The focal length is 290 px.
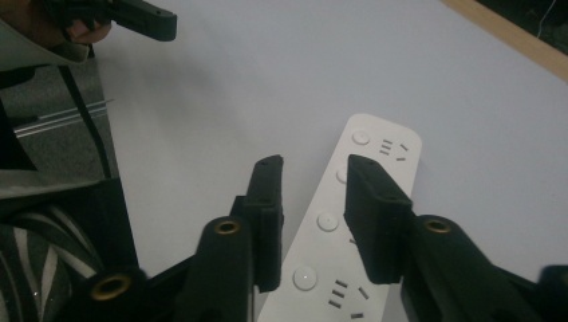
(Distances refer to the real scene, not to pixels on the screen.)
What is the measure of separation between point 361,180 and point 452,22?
47.2 centimetres

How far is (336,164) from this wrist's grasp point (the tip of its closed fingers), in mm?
129

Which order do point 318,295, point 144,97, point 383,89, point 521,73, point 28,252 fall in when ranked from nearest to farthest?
1. point 318,295
2. point 28,252
3. point 144,97
4. point 383,89
5. point 521,73

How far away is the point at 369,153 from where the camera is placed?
9.60 inches

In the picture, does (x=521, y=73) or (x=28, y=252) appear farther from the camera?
(x=521, y=73)

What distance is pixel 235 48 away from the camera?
0.371 meters

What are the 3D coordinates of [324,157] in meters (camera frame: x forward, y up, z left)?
(0.280, 0.003, -0.040)

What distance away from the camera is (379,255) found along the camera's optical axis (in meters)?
0.077

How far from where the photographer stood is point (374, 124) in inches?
10.37

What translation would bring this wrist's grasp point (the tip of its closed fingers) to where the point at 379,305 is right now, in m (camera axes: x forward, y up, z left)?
(0.065, -0.082, -0.050)

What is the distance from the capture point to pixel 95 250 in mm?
283

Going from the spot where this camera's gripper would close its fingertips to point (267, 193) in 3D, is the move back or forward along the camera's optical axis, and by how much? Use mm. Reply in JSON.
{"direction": "back", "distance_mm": 31}

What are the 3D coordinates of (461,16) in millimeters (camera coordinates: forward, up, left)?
(450, 224, -277)

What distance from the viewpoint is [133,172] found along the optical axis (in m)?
0.258

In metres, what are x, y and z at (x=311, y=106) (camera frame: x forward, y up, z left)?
(0.318, 0.059, -0.030)

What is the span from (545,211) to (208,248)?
0.319 meters

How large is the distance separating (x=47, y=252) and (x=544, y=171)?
46.0 cm

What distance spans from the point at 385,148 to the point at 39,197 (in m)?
0.357

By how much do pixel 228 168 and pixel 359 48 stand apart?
0.247 m

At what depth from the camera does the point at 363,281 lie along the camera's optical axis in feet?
0.606

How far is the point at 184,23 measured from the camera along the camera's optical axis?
399mm

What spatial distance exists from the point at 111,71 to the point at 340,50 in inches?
11.05

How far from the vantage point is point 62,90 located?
133.1 cm

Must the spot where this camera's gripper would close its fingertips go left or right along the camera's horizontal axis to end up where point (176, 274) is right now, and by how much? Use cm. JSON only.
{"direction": "left", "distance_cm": 3.3}

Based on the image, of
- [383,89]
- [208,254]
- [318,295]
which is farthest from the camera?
[383,89]

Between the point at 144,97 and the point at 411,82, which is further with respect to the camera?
the point at 411,82

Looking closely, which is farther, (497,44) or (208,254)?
(497,44)
